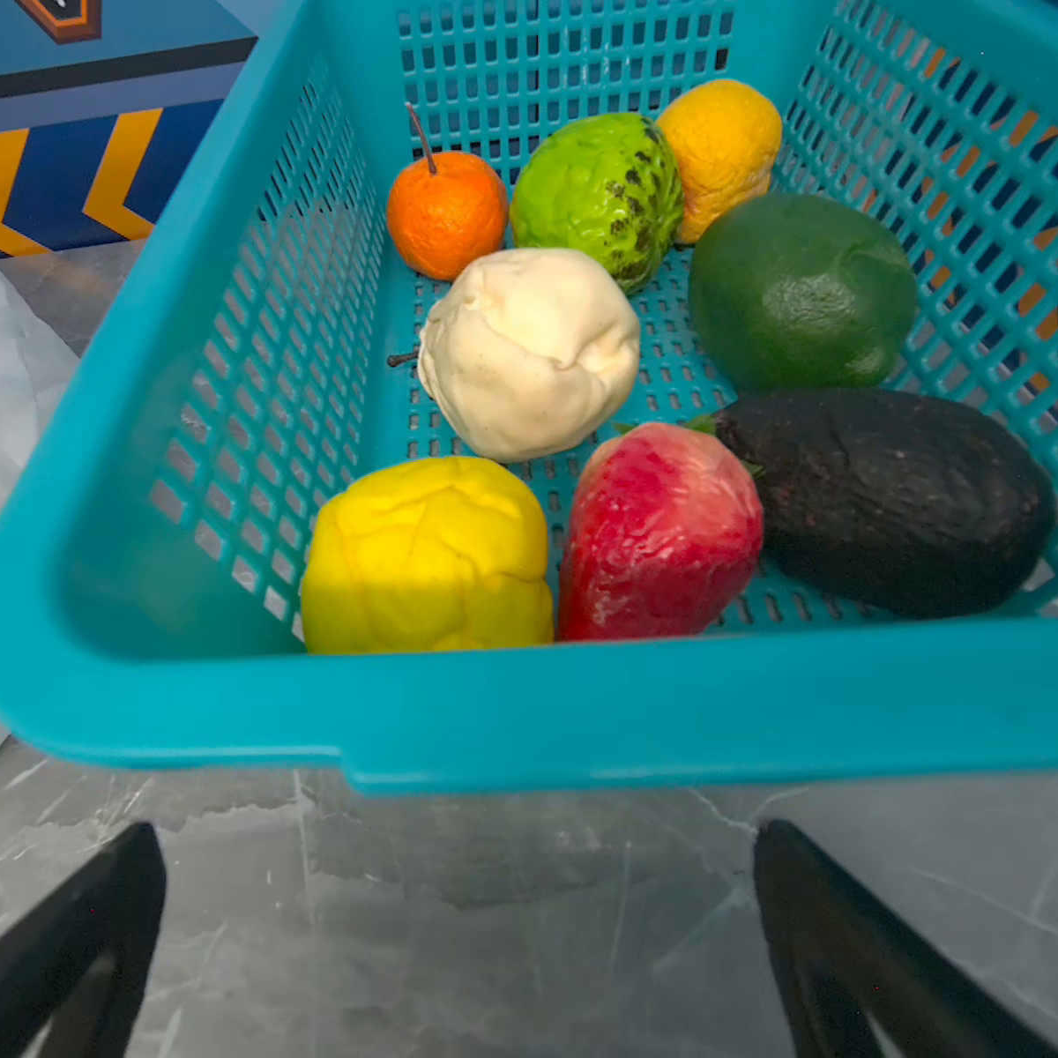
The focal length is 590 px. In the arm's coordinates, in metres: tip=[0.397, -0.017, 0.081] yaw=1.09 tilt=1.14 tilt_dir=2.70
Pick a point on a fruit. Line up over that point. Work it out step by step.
Fruit: pixel (803, 288)
Where the gripper would land: (452, 850)
Gap right in the image ≈ 0.116 m
Gap up in the image ≈ 0.156 m
Image right, in the arm's axes = (cos(yaw), sin(yaw)) = (cos(1.09), sin(1.09)) = (0.462, 0.887)
Image up, in the arm's axes = (-sin(yaw), cos(yaw)) = (-0.887, 0.462)
Move = gap right · image right + gap up · image up = 0.116 · (0.462, 0.887) + 0.156 · (-0.887, 0.462) = (-0.085, 0.175) m
New position = tip + move = (0.397, -0.017) + (-0.085, 0.175) = (0.312, 0.158) m
Distance to move = √((-0.085)² + 0.175²) = 0.195 m
Lined up already (within 0.02 m)? 0.195 ≥ 0.02, so no
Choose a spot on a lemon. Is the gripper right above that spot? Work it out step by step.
Lemon: pixel (427, 560)
Where the gripper would land: (452, 850)
Gap right in the image ≈ -0.006 m
Gap up in the image ≈ 0.055 m
Image right, in the arm's axes = (cos(yaw), sin(yaw)) = (cos(1.09), sin(1.09)) = (0.462, 0.887)
Image up, in the arm's axes = (-sin(yaw), cos(yaw)) = (-0.887, 0.462)
Move = gap right · image right + gap up · image up = -0.006 · (0.462, 0.887) + 0.055 · (-0.887, 0.462) = (-0.052, 0.020) m
New position = tip + move = (0.397, -0.017) + (-0.052, 0.020) = (0.345, 0.003) m
Distance to move = √((-0.052)² + 0.020²) = 0.056 m
Lined up (within 0.02 m)? 0.056 ≥ 0.02, so no
